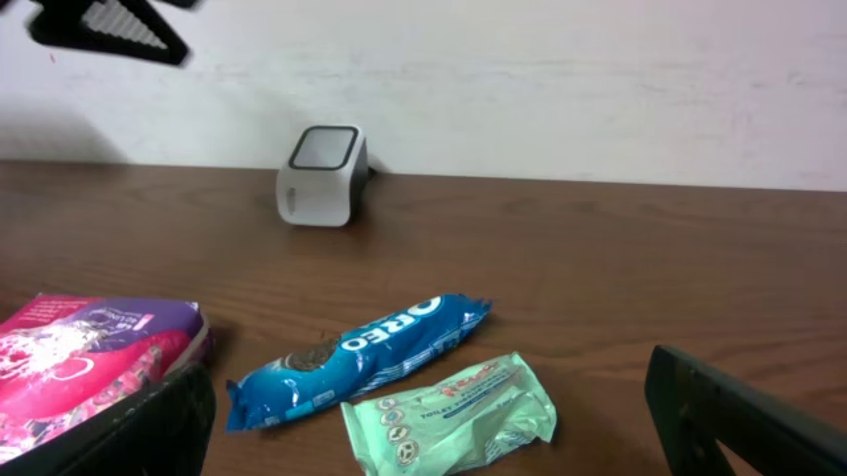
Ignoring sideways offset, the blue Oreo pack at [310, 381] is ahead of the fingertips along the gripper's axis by 5 inches.
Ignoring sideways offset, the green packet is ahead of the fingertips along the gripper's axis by 4 inches.
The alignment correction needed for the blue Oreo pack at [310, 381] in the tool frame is 3 inches left and 5 inches down.
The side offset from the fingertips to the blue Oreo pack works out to 3 inches left.
